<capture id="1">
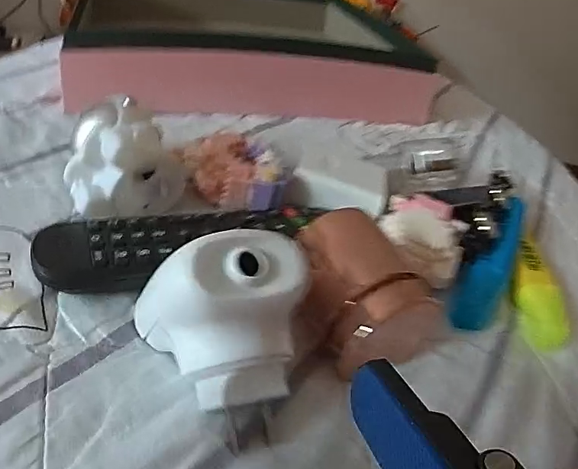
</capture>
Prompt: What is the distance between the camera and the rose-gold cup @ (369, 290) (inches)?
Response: 6.4 inches.

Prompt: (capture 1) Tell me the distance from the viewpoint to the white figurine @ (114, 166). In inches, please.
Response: 7.5 inches.

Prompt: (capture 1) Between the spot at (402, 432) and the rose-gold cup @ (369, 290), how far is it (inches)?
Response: 2.9 inches.

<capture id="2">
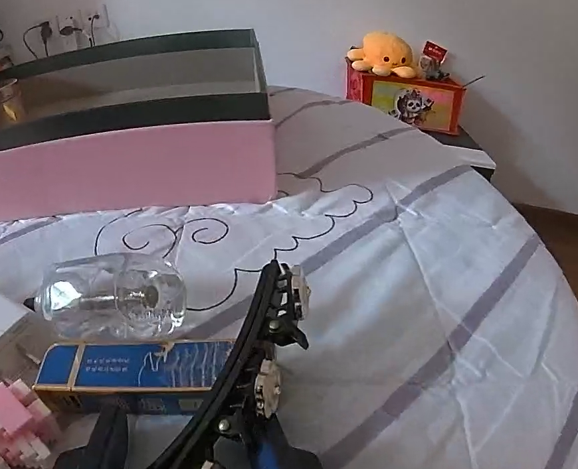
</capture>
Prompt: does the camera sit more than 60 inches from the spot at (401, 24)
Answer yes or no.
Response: No.

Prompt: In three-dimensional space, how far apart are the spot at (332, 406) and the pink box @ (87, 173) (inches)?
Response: 6.3 inches.

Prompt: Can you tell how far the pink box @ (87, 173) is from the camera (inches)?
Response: 7.5 inches.

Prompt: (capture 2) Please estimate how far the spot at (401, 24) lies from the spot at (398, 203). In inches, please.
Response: 46.5 inches.

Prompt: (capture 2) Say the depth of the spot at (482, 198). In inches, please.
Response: 9.0 inches.

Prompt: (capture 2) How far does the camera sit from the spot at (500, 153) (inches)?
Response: 55.3 inches.

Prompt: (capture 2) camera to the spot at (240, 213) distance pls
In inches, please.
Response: 7.9 inches.

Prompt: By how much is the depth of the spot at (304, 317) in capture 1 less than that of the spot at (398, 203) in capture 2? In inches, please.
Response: 1.6 inches.

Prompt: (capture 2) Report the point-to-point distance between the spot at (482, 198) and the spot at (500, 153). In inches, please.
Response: 55.3 inches.

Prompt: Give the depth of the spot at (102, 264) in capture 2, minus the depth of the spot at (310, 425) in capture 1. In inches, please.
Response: -1.0 inches.

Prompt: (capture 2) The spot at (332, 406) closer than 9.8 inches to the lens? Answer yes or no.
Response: Yes.

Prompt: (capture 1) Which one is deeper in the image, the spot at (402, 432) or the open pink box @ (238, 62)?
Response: The open pink box @ (238, 62).

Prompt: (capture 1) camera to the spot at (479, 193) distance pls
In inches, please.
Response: 10.1 inches.

